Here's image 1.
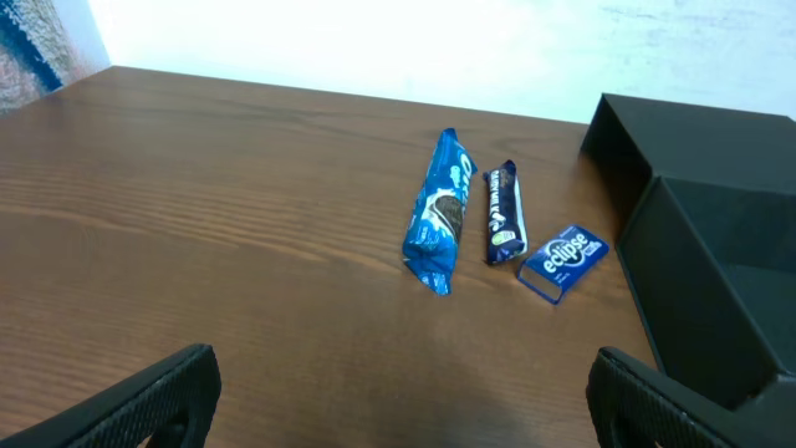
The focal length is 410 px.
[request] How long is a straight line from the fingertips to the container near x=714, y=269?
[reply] 237 mm.
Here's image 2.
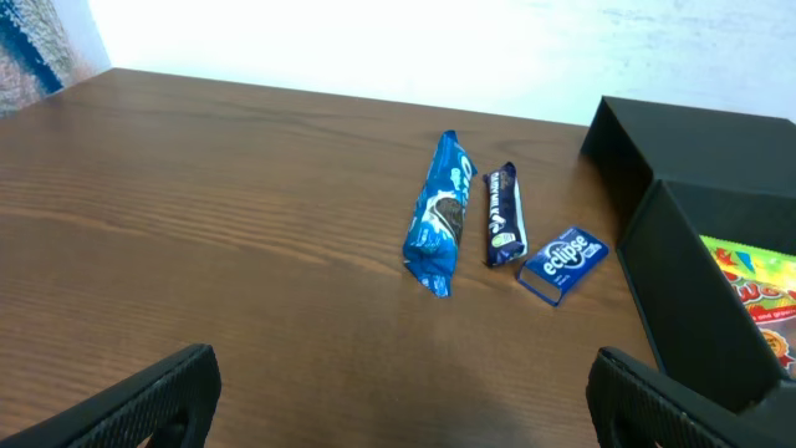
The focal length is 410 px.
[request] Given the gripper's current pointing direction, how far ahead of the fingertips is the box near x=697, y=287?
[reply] 140 mm.
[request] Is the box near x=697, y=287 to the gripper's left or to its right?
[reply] Right.
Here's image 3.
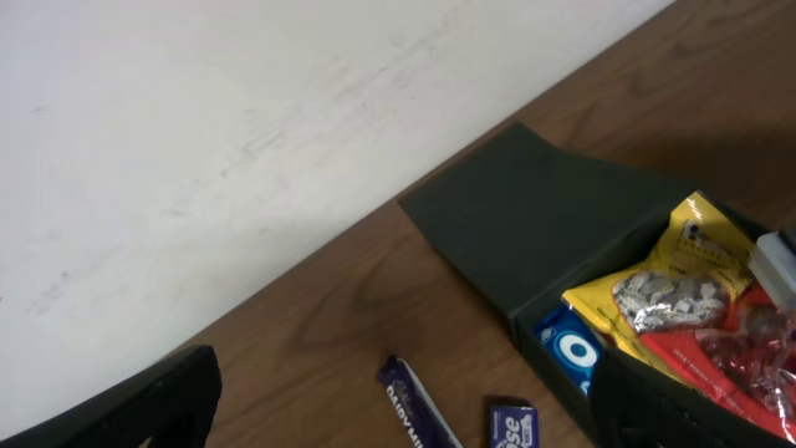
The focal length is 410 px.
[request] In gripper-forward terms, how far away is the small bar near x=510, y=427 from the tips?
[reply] 152 mm.
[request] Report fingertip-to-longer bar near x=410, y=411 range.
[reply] 290 mm.
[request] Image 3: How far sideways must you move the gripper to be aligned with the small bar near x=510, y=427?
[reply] Right 90 mm.
